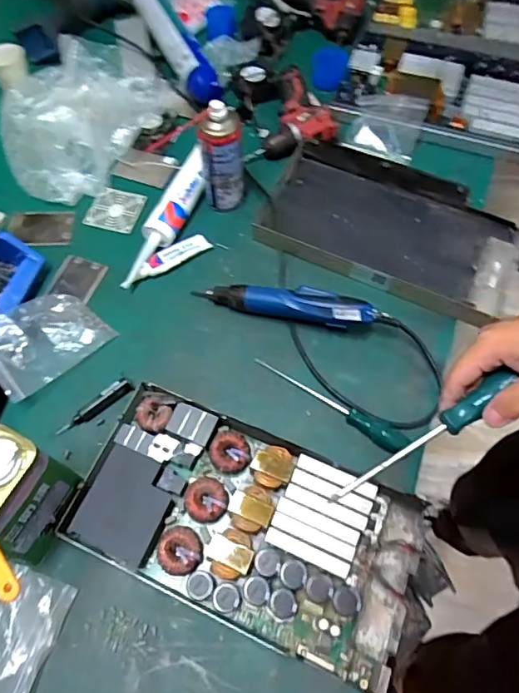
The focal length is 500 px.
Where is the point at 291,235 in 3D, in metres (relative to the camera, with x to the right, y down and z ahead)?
(0.049, -0.173, 0.762)

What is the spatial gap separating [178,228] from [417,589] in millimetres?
602

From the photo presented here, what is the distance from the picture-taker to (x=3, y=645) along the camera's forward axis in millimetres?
551

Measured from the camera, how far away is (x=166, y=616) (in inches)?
22.79

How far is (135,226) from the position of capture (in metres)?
0.82

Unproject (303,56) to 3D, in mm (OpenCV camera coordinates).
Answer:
(88, -588, 979)

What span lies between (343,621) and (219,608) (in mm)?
138

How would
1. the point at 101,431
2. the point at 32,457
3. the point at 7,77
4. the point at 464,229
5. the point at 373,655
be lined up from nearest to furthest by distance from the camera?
the point at 32,457
the point at 373,655
the point at 101,431
the point at 464,229
the point at 7,77

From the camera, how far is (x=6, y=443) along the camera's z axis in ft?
1.56

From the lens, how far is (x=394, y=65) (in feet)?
3.09

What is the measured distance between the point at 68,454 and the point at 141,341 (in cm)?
18.2

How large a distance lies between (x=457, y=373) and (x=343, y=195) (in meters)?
0.49

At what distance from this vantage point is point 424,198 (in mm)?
833

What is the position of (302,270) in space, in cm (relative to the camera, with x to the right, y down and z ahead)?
(6.7, -12.1, 78.4)

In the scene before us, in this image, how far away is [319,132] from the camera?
836 mm

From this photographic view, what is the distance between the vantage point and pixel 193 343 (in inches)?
28.33

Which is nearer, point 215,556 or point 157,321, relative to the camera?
point 215,556

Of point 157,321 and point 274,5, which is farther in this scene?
point 274,5

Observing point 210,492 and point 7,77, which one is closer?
point 210,492

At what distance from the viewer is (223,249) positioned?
2.603ft

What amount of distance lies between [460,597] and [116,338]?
1028 millimetres

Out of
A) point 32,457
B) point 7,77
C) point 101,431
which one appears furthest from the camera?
point 7,77

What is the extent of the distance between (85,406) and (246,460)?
9.11 inches
